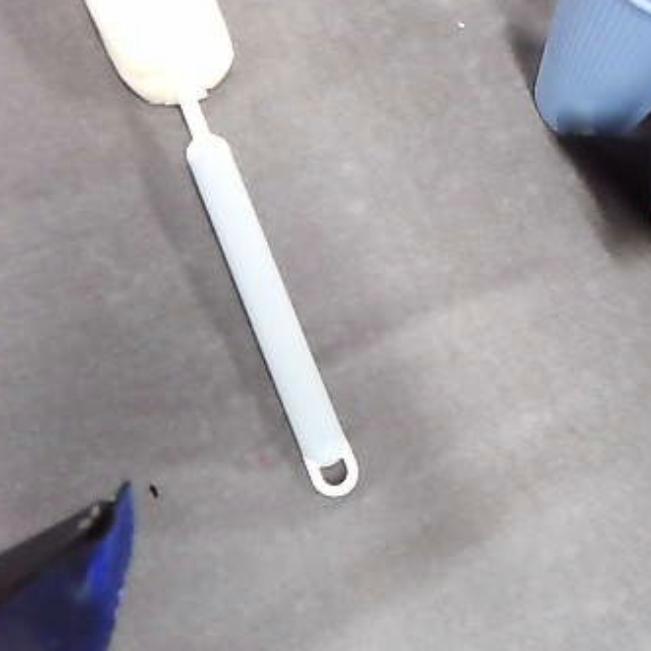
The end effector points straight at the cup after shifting three inches to the right and three inches up.
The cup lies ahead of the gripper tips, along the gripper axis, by eleven inches.
